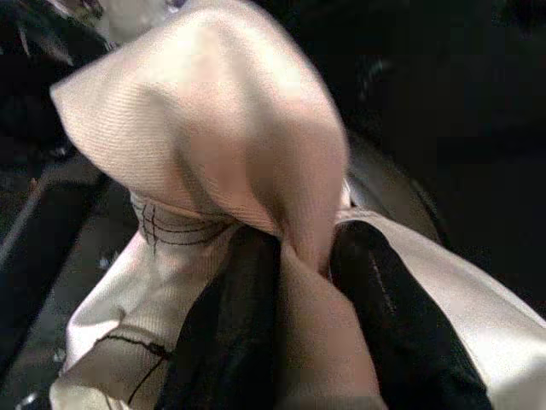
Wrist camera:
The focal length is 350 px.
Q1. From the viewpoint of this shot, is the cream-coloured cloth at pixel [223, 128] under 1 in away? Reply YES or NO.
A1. NO

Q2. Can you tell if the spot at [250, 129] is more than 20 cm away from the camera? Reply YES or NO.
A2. NO

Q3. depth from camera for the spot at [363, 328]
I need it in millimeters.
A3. 63 mm

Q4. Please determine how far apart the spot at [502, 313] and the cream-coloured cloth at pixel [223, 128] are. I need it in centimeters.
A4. 8.1 cm

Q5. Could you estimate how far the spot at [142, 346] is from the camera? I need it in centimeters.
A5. 7.9 cm

